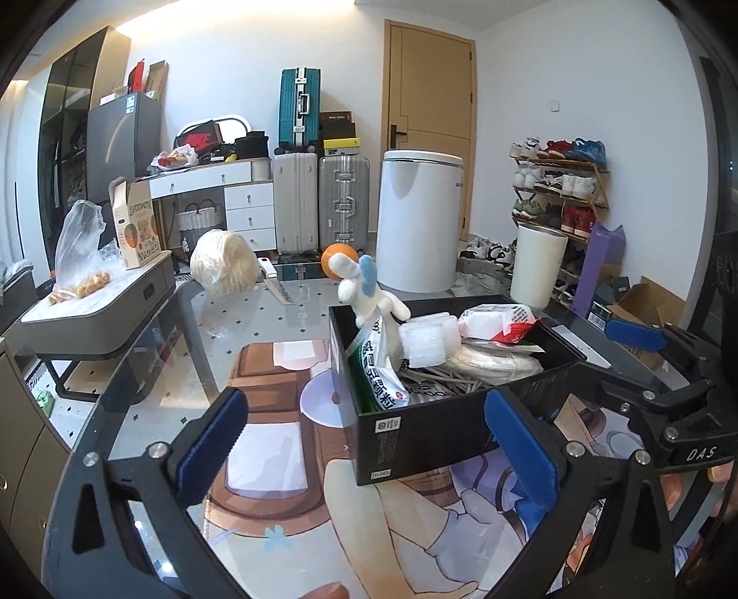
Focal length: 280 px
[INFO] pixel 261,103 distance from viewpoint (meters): 1.71
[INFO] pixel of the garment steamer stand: not in this picture
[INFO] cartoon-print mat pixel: 276,460
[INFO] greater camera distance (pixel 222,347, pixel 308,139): pixel 308,139
